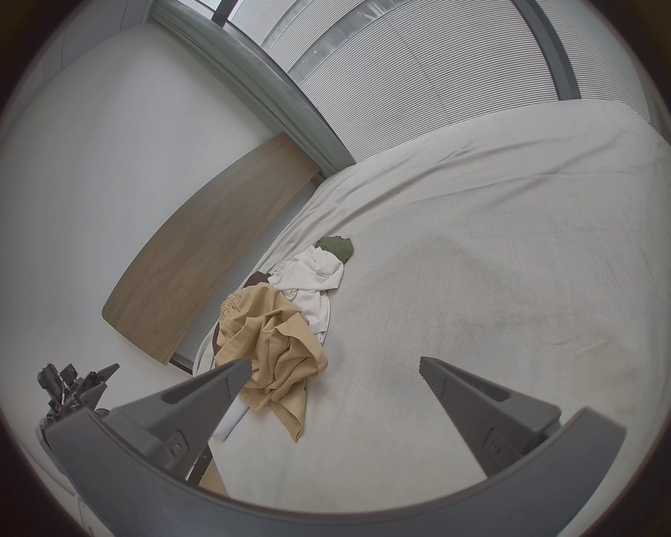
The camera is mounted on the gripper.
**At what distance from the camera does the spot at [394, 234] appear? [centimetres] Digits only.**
37.0

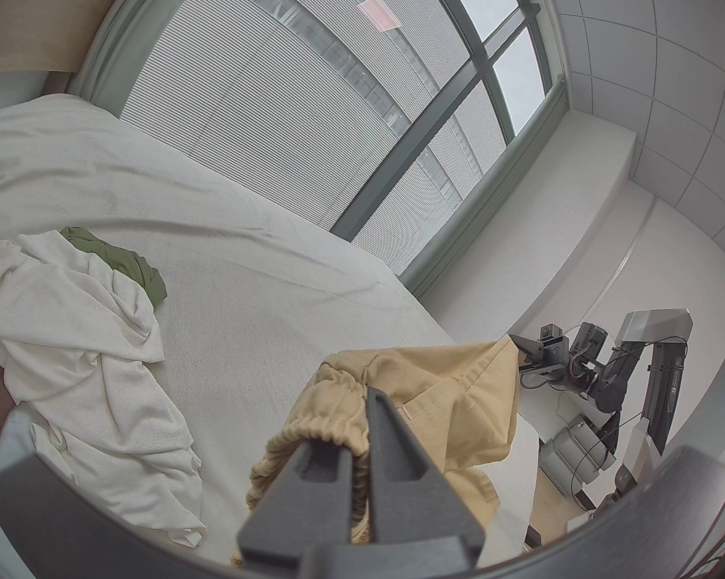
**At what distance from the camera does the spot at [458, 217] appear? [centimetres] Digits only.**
177.1

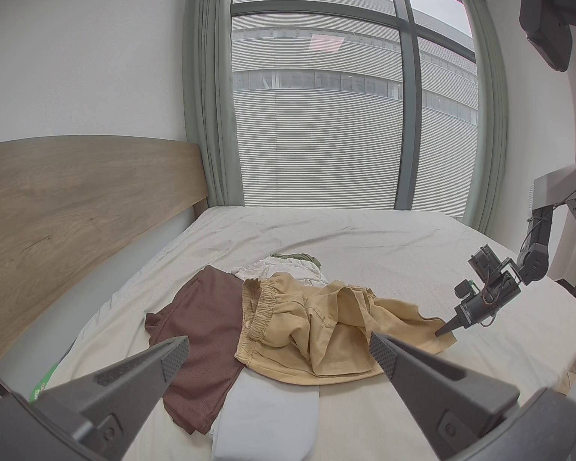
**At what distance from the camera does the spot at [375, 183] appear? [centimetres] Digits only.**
154.4

